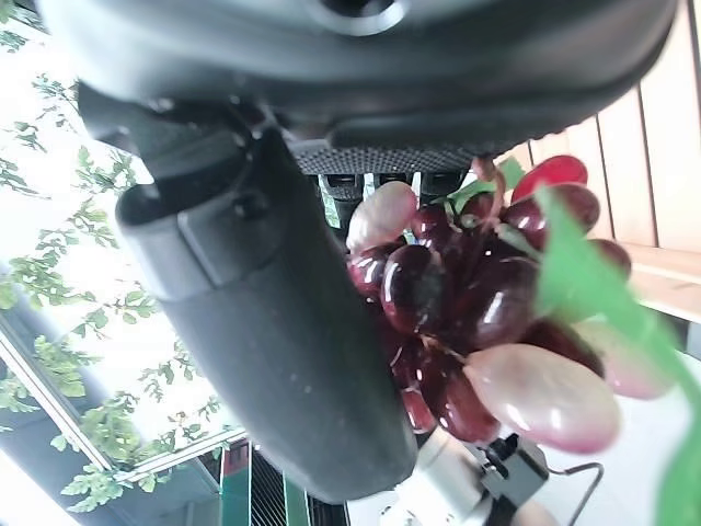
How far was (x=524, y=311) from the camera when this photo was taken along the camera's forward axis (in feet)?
0.307

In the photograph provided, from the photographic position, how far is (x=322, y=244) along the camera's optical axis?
0.213ft

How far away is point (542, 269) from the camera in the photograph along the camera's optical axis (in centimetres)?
10.0

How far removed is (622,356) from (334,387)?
0.283ft

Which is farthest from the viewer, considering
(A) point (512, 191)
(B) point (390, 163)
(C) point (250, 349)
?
(A) point (512, 191)

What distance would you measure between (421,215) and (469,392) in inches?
2.65

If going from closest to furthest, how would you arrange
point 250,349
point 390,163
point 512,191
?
point 250,349 → point 390,163 → point 512,191

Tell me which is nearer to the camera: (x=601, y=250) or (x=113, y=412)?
(x=601, y=250)

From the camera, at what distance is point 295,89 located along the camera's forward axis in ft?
0.157

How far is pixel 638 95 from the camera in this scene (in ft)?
1.215

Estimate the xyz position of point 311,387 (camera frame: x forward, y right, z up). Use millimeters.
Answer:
(68, -8, -24)

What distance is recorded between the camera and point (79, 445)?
970mm

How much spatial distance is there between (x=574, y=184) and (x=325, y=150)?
0.095 meters

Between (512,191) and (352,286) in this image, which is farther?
(512,191)

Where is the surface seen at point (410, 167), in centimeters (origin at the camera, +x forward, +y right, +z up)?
(9.2, 1.7, 2.9)

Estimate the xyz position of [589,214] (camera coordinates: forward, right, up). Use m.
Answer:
(0.107, 0.078, 0.019)

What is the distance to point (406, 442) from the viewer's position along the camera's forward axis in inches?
3.49

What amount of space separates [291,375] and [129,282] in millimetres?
1100

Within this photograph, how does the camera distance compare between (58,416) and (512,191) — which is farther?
(58,416)

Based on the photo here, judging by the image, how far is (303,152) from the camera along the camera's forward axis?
70 mm

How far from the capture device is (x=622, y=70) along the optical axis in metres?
0.047

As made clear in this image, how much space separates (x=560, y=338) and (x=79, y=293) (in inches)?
45.95

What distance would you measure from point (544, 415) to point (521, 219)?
0.200 feet
